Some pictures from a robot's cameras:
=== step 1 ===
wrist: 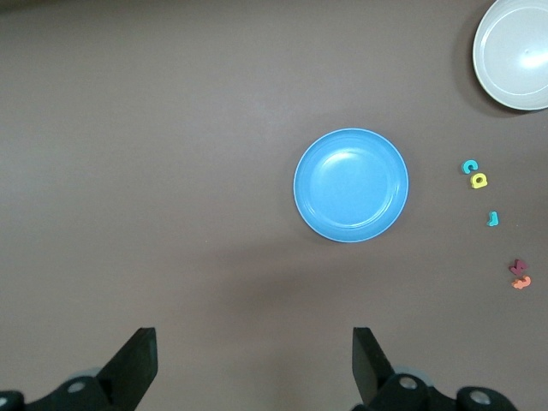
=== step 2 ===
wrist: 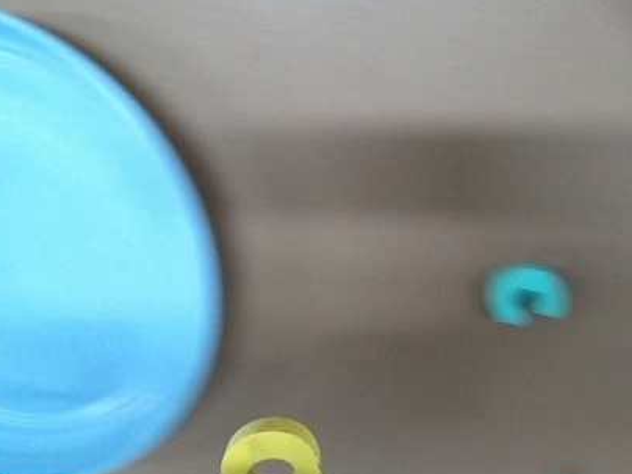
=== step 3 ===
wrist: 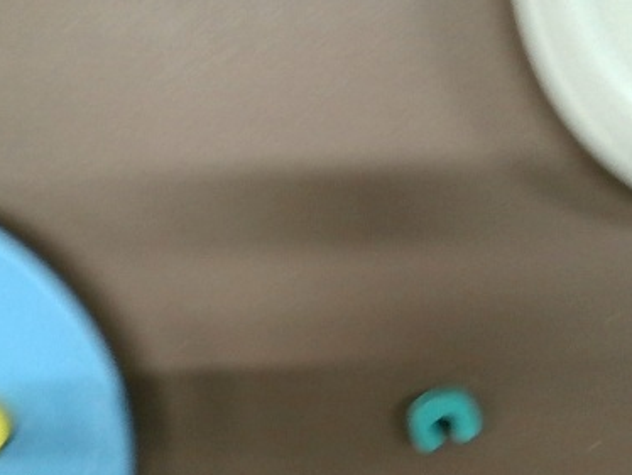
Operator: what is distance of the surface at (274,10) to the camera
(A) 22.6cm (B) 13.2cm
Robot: (A) 22.6cm
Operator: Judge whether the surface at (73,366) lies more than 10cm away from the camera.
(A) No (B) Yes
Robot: (B) Yes
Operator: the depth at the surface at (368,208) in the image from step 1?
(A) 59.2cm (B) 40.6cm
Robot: (A) 59.2cm
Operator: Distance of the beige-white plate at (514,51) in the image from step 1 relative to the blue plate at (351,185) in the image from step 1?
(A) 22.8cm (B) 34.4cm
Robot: (B) 34.4cm
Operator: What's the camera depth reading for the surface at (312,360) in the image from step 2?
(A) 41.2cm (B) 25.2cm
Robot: (B) 25.2cm
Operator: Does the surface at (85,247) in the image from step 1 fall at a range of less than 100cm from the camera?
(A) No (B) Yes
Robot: (B) Yes
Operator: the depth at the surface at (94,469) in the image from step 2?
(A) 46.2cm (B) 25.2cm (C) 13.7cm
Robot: (B) 25.2cm
